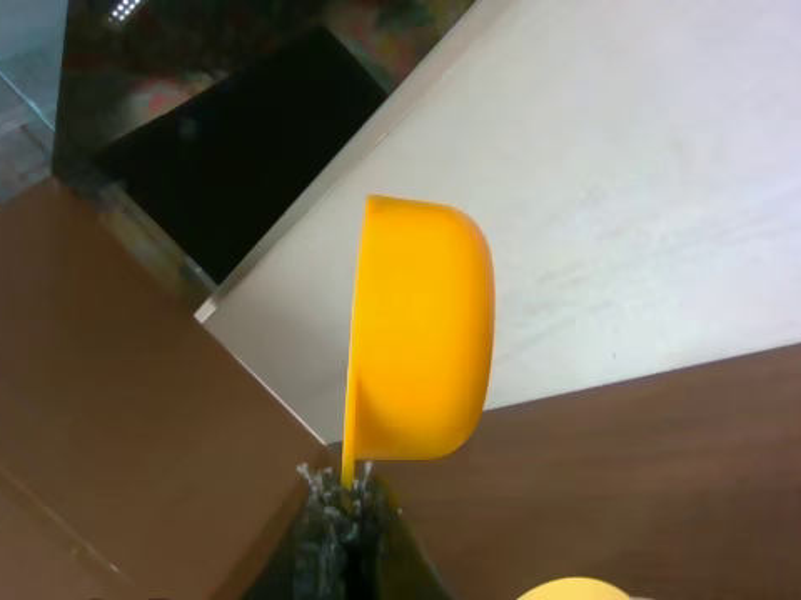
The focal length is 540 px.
[INFO] the yellow scoop at pixel (423, 315) longest visible dimension: 5.5 cm
[INFO] the yellow scoop at pixel (423, 315) camera depth: 10.4 cm
